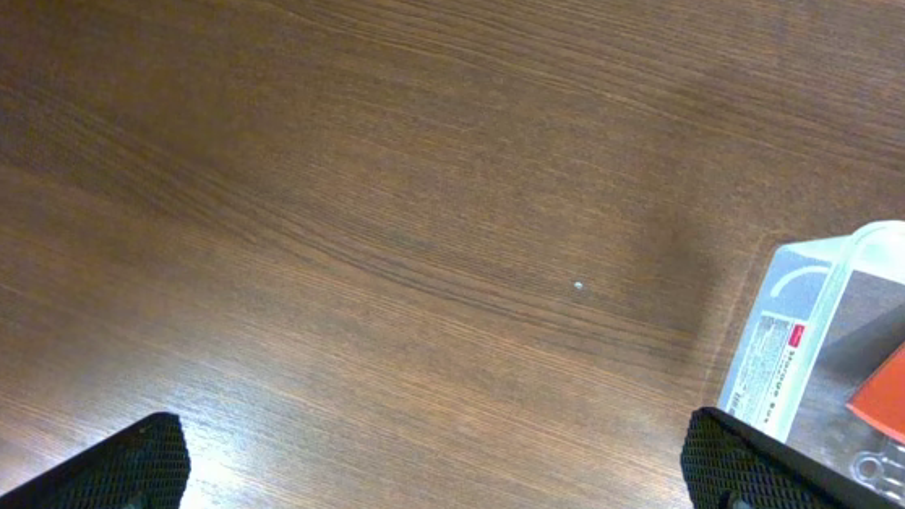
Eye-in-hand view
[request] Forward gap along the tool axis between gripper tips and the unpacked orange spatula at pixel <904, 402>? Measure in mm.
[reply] ~170 millimeters
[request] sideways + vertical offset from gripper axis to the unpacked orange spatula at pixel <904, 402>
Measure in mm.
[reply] Right: 277 millimeters / down: 145 millimeters
